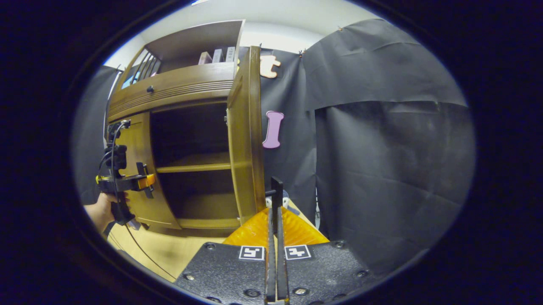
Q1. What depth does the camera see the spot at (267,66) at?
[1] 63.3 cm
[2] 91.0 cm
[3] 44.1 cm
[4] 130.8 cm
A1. [2]

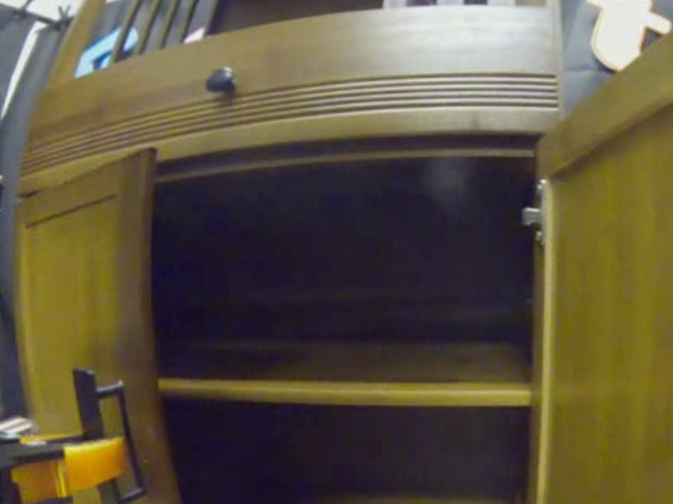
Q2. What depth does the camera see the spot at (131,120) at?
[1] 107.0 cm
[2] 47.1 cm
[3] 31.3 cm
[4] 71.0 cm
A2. [2]

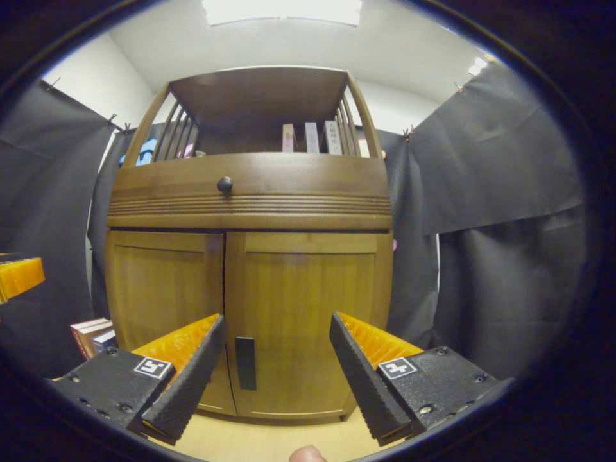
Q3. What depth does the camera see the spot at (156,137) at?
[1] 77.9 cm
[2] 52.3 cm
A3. [1]

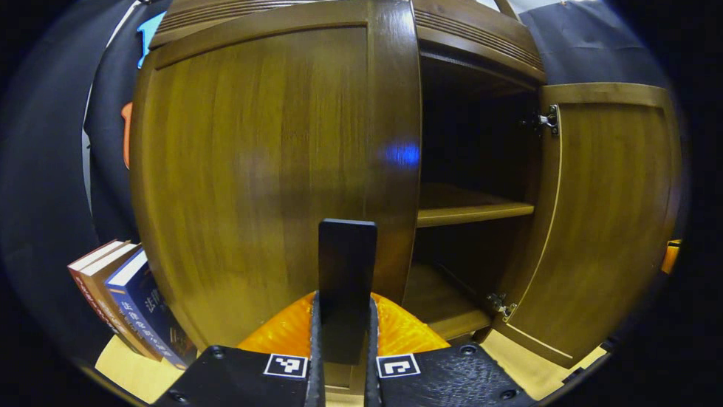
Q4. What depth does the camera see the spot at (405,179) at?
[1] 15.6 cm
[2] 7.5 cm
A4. [1]

